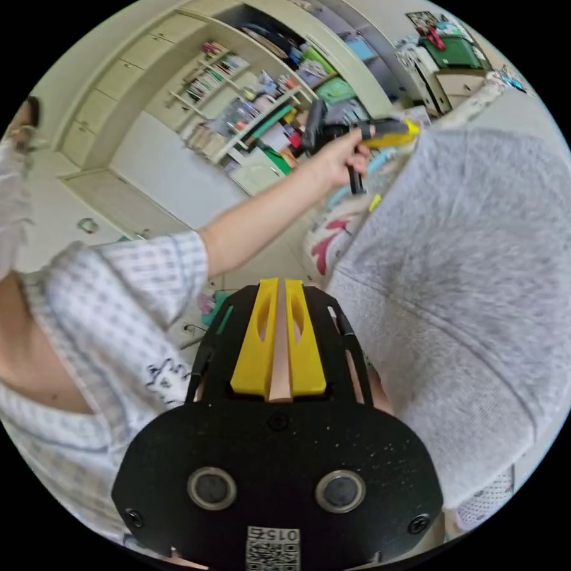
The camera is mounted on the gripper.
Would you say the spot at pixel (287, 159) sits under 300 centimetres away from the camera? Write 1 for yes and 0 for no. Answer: 1
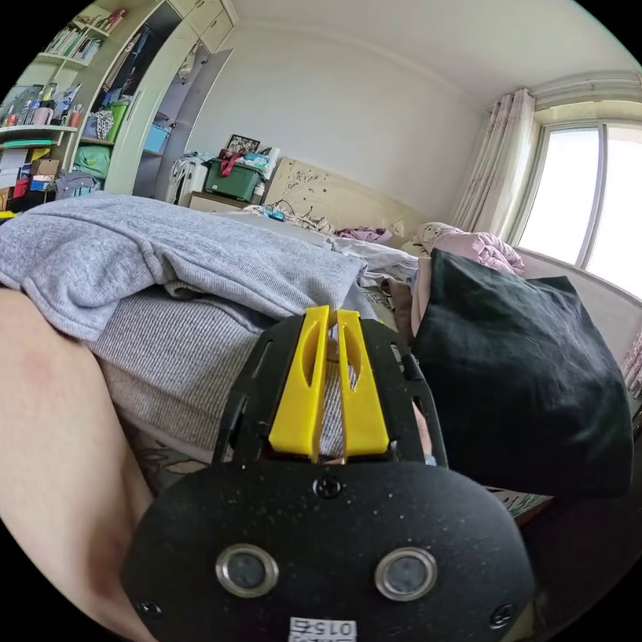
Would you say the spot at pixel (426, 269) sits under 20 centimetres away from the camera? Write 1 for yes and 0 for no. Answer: 0
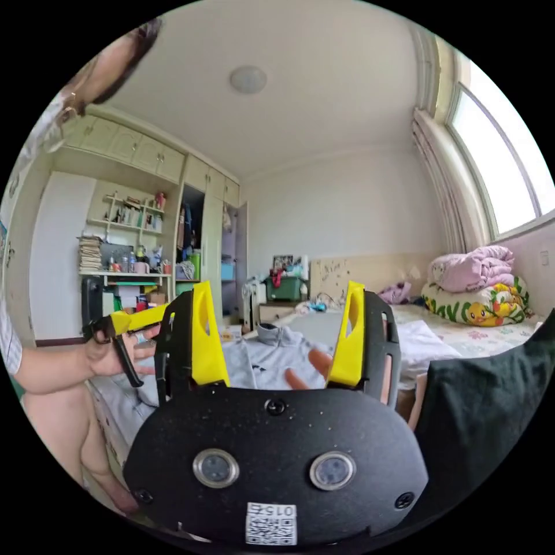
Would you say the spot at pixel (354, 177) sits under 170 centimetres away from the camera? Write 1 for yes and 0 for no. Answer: 0
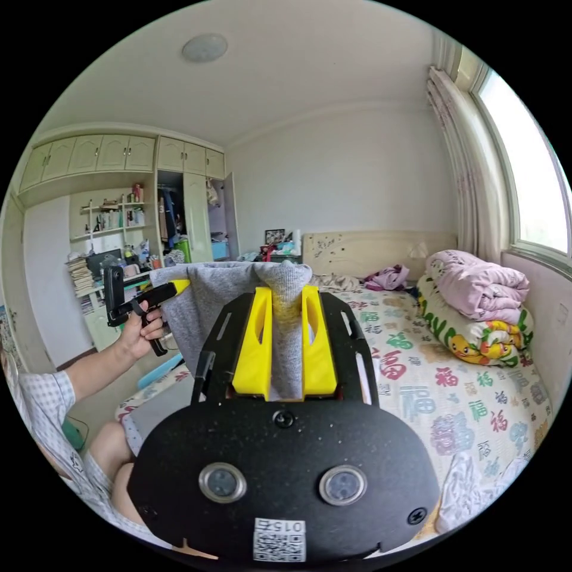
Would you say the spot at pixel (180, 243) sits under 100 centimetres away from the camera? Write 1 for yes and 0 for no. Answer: 0
